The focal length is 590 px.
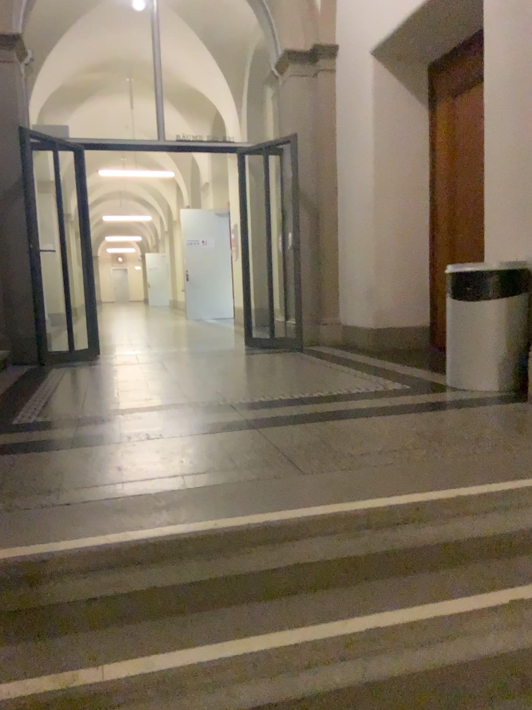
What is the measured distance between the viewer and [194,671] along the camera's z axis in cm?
126

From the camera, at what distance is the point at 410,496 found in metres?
1.71

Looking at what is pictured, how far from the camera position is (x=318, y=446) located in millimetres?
2287

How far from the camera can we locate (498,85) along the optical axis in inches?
136

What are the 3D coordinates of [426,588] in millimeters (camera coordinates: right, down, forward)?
(415, 616, 1499)

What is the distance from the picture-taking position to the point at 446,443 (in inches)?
89.1

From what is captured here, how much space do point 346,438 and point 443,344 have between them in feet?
4.62

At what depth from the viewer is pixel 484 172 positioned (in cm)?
365

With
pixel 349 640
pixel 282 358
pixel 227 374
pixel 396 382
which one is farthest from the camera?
pixel 282 358

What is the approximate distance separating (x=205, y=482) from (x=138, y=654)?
2.21 ft

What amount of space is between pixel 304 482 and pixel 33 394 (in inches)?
96.1

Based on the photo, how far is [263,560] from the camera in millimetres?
1619

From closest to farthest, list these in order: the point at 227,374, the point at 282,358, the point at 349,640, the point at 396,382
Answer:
1. the point at 349,640
2. the point at 396,382
3. the point at 227,374
4. the point at 282,358

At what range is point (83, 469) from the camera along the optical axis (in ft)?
6.90

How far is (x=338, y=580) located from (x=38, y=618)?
0.77 m

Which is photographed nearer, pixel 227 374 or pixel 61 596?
pixel 61 596

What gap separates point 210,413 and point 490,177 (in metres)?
2.28

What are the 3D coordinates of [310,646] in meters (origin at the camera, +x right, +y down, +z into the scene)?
(0.10, 0.68, 1.34)

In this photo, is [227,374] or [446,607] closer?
[446,607]

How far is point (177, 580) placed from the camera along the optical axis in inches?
61.6

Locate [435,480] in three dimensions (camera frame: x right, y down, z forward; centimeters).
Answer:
(54, 42, 186)

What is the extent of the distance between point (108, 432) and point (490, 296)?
216cm
